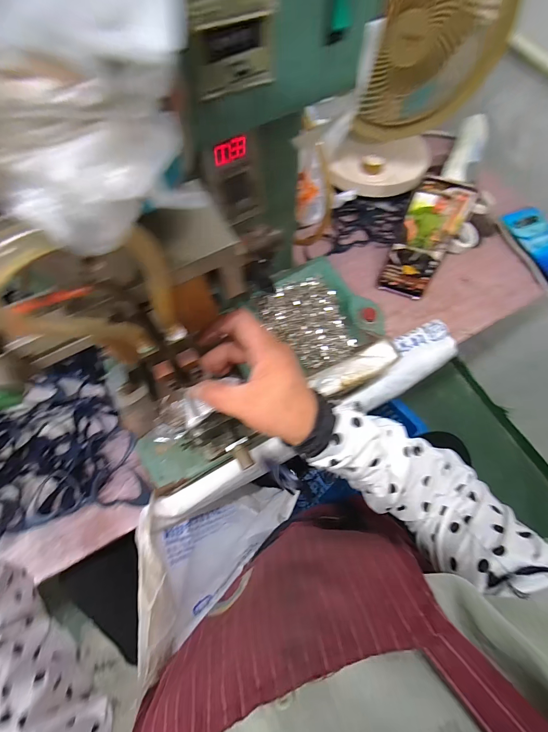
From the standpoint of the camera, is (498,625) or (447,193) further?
(447,193)

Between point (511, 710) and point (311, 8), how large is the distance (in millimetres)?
369

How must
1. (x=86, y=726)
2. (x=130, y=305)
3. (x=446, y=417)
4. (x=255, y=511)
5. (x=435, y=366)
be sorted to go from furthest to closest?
(x=446, y=417)
(x=255, y=511)
(x=435, y=366)
(x=86, y=726)
(x=130, y=305)

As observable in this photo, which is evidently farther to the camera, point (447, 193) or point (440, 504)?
point (447, 193)

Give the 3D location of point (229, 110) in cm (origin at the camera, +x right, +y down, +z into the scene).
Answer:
(-2.7, -15.3, 18.2)

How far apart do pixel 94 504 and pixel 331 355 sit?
14.41 inches

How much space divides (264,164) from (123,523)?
17.82 inches

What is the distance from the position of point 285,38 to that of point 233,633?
1.289 ft

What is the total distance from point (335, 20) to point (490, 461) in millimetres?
1526

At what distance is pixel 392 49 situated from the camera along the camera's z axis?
0.384 metres

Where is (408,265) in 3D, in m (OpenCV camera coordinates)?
(0.213, -0.158, 0.477)

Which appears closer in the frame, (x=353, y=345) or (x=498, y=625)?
(x=498, y=625)

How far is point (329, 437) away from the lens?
23.6cm

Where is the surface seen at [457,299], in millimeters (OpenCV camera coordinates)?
(306, -111, 503)

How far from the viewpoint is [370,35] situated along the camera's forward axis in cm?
18.4

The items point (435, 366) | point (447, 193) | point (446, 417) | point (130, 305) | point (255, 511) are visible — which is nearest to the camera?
point (130, 305)

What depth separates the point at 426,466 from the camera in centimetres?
27.4

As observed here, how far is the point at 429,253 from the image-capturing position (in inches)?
17.85

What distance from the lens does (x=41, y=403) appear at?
42.8 centimetres

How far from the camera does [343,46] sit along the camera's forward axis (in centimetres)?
18.4

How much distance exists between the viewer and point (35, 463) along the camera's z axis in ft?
1.404

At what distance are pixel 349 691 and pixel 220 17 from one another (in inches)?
14.58

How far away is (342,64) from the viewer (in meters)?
0.194
